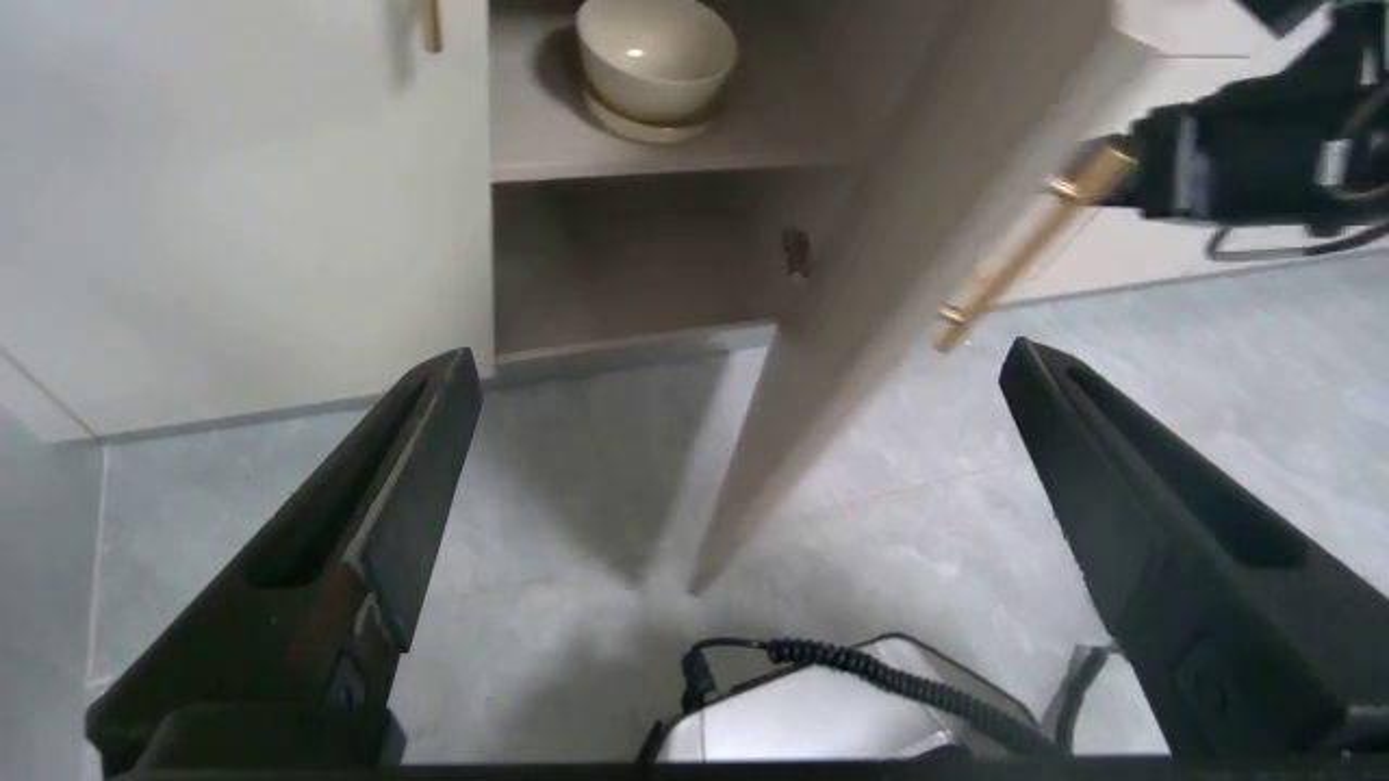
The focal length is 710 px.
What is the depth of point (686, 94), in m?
0.565
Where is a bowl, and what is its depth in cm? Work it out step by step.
Position in the image: (658, 44)
Endpoints: (582, 62), (736, 62)
Span in pixels = 736 - 582 = 154 px
True span ≈ 13.3 cm
Distance from the camera = focal length × true span / span in pixels = 710 × 13.3 / 154 = 61.3 cm
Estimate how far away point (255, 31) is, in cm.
40.9
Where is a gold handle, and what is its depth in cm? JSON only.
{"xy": [430, 40], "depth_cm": 41.3}
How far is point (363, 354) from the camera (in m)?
0.705
